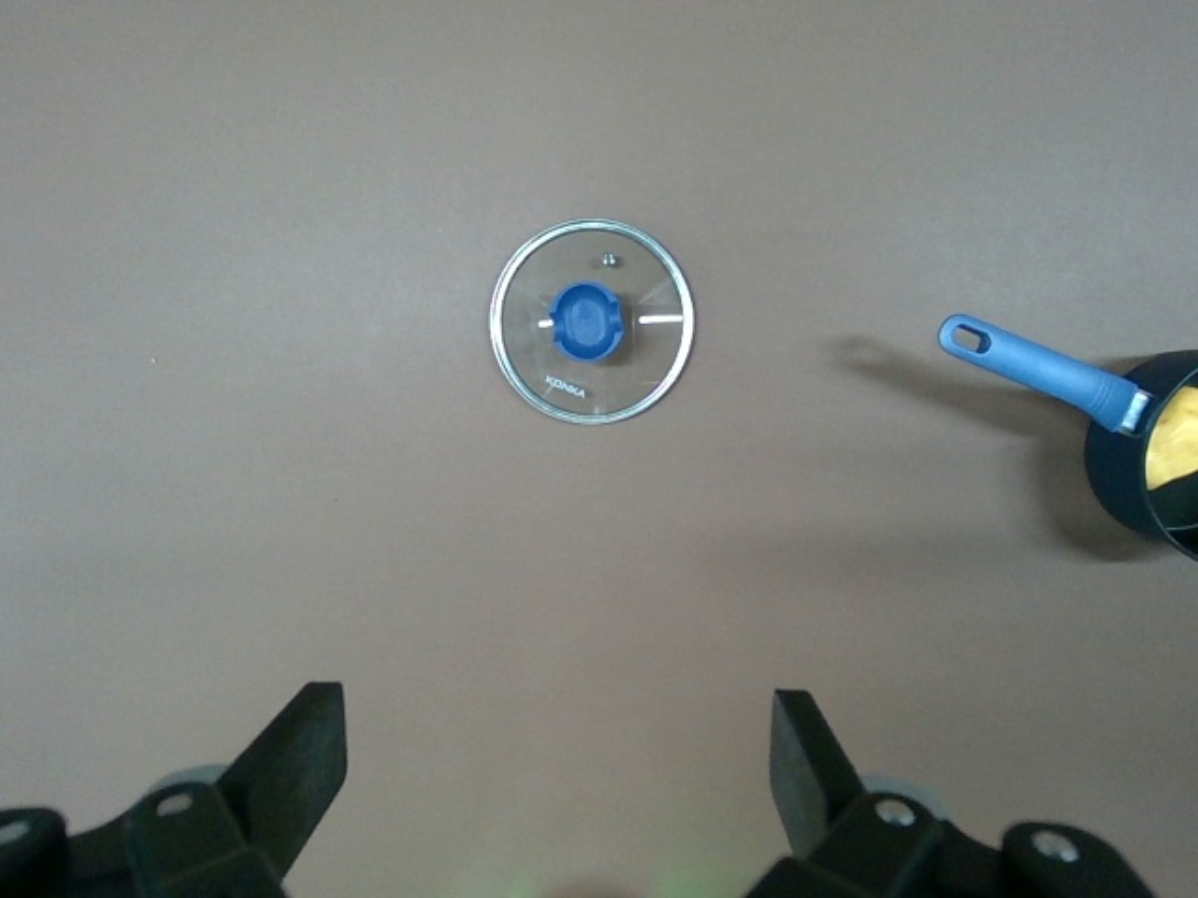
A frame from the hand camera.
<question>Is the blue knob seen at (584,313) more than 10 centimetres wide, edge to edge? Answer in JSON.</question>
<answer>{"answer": false}</answer>
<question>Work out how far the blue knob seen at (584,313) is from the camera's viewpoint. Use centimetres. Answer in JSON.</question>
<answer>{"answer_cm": 56.3}</answer>
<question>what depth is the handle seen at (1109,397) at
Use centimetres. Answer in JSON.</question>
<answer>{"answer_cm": 52.1}</answer>
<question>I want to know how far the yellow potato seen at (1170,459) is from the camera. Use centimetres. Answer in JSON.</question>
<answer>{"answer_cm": 56.5}</answer>
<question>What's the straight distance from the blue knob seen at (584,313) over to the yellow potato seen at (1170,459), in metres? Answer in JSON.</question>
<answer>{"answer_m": 0.474}</answer>
